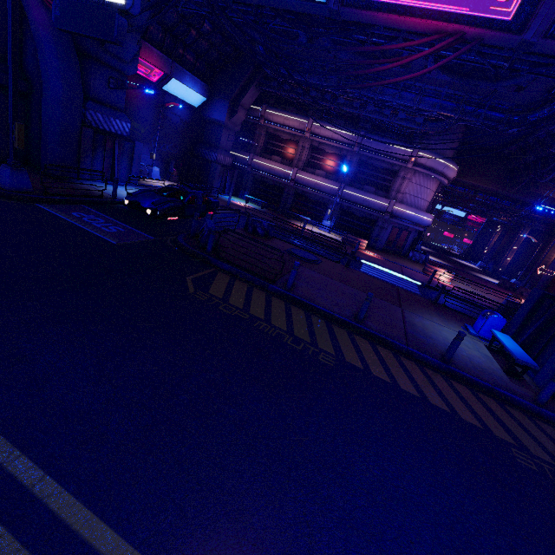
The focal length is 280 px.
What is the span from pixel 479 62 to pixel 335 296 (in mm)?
10098

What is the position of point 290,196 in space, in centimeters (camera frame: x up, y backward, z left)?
(851, -2911, -141)

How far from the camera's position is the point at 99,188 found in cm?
1511

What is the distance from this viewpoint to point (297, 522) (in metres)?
3.51

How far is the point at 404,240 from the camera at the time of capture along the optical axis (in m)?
28.3

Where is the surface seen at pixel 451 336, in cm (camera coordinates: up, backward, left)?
(-235, -1099, -689)

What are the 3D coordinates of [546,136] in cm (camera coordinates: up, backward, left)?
(1058, -2083, -2021)

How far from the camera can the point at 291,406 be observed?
5.27 meters

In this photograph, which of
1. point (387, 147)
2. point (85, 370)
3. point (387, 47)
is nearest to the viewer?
point (85, 370)

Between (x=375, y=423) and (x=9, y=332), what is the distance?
693 cm

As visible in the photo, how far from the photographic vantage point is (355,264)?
61.4 feet

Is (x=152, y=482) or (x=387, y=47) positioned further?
(x=387, y=47)

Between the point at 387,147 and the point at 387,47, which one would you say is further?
the point at 387,147

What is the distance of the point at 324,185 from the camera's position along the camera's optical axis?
26.8 meters

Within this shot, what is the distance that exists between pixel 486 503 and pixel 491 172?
34.3 m

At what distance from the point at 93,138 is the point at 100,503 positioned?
17.8 meters

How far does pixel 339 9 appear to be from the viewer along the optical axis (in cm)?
782

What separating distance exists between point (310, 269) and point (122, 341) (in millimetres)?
9529

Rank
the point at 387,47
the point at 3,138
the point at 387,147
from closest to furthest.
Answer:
the point at 387,47
the point at 3,138
the point at 387,147

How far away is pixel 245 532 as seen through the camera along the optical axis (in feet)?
10.7

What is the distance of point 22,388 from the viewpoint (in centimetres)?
397

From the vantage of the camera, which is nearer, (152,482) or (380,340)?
(152,482)

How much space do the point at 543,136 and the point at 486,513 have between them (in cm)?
2786
